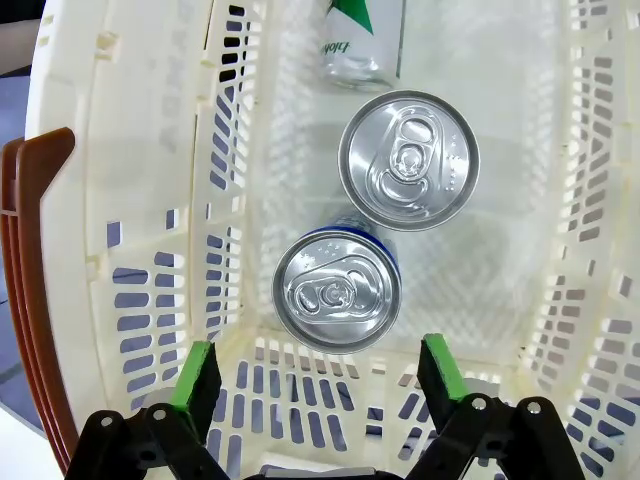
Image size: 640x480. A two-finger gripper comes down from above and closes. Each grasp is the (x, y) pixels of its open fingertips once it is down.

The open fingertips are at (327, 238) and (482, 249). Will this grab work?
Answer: No

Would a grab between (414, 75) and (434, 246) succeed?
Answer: Yes

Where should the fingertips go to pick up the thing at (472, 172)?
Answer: [[382, 65], [443, 253]]

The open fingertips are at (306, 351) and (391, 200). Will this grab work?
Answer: No

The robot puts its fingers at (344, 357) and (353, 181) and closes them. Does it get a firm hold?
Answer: No

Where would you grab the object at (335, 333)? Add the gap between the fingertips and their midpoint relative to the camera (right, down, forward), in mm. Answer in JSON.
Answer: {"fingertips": [[271, 245], [415, 304]], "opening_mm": 75, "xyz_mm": [12, 14, 172]}

